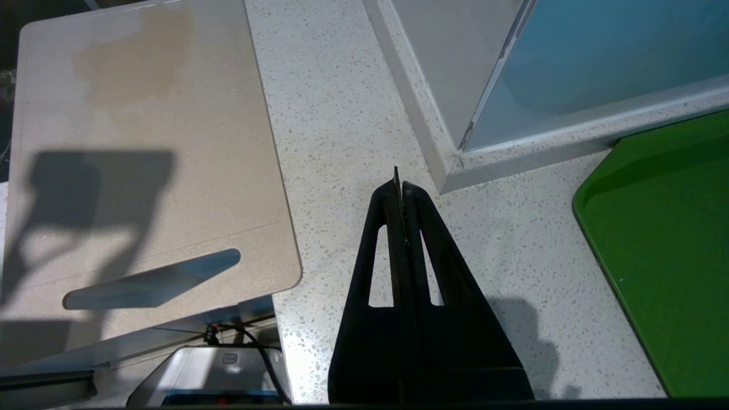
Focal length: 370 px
Estimate how far from the lens the worktop at (x=342, y=114) is. I need it in cm. Leave out the unit. -> 35.4
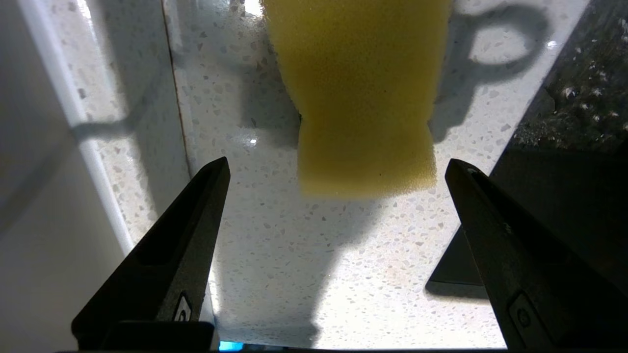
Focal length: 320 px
Estimate how far from the lens the surface at (x=340, y=37) is. I need it in cm. Leave out the unit. -> 9.9
